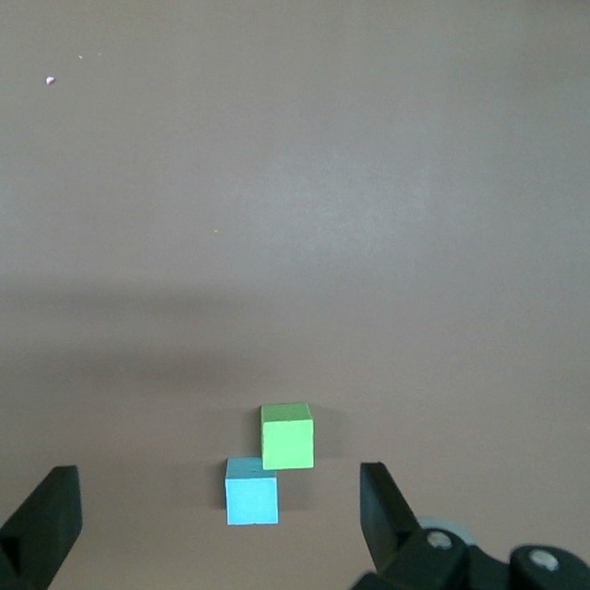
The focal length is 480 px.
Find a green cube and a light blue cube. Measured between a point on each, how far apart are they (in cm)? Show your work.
Green cube: pixel (287, 423), depth ≈ 55.6 cm
Light blue cube: pixel (251, 486), depth ≈ 56.6 cm
Offset across the image ≈ 8.8 cm
Depth offset = 56.6 - 55.6 = 1.0 cm
Total distance = sqrt(offset across the image^2 + depth offset^2) = sqrt(8.8^2 + 1.0^2) = 8.9 cm
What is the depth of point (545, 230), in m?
0.588
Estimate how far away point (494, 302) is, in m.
0.598
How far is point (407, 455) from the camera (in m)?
0.619
